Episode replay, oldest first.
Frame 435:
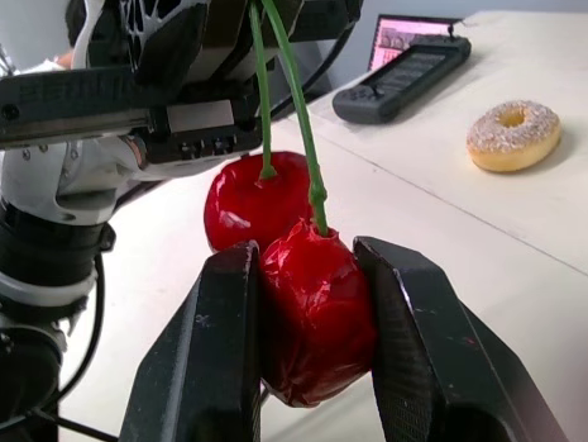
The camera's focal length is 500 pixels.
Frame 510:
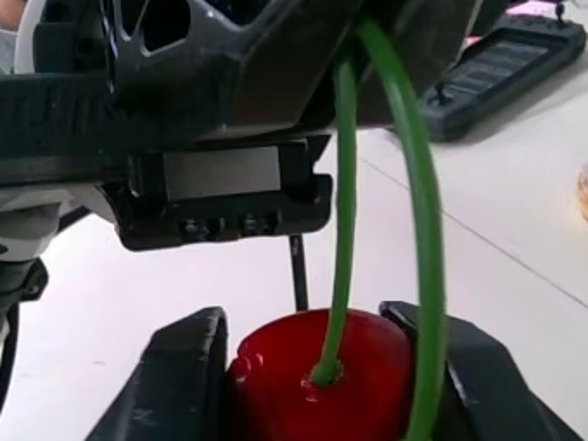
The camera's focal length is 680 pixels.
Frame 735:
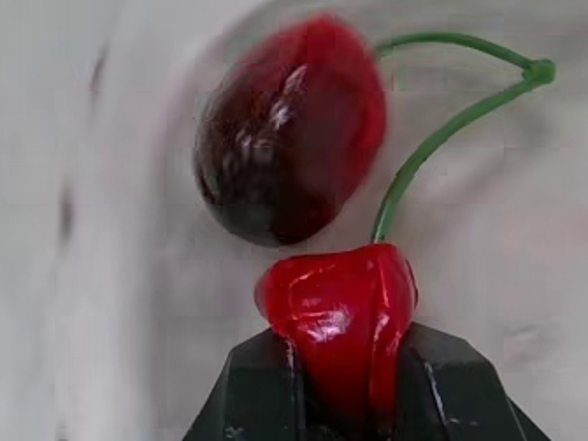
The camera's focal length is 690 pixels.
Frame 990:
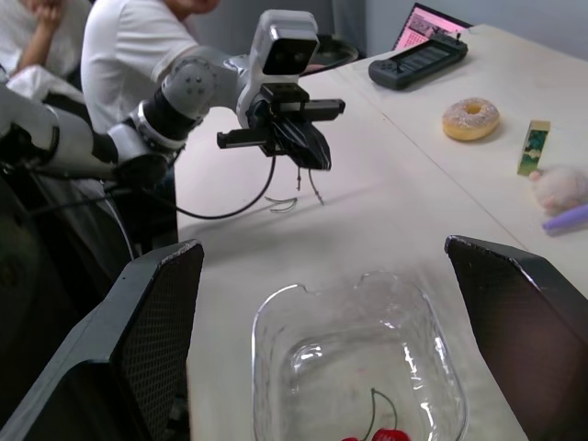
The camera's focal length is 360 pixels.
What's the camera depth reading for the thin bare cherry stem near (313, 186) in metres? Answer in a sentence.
The thin bare cherry stem near (313, 186) is at a depth of 0.539 metres.

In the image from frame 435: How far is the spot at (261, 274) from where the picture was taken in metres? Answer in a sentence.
The spot at (261, 274) appears at a camera distance of 0.084 metres.

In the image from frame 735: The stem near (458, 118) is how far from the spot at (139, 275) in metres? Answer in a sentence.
From the spot at (139, 275) to the stem near (458, 118) it is 0.062 metres.

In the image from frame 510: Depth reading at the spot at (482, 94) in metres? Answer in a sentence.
Seen from the camera, the spot at (482, 94) lies at a depth of 0.596 metres.

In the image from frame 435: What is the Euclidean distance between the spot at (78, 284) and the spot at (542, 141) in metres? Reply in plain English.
Straight-line distance, the spot at (78, 284) to the spot at (542, 141): 0.391 metres.

